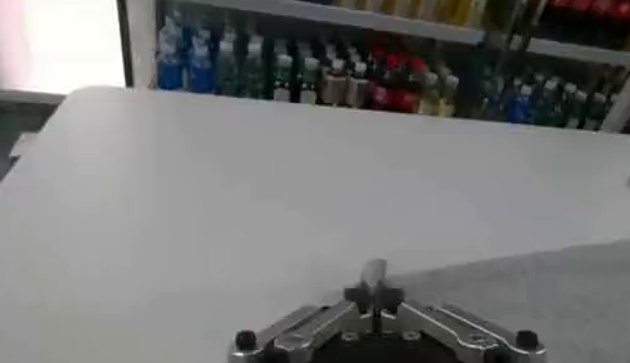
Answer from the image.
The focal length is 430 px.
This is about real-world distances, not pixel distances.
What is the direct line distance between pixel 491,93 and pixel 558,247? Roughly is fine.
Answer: about 100 cm
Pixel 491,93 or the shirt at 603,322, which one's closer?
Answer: the shirt at 603,322
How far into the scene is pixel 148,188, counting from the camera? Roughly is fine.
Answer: about 28 cm
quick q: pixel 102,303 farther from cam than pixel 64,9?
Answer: no
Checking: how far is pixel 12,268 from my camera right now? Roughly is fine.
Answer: about 21 cm
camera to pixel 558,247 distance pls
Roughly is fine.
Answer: about 28 cm
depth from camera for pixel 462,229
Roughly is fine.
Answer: about 29 cm
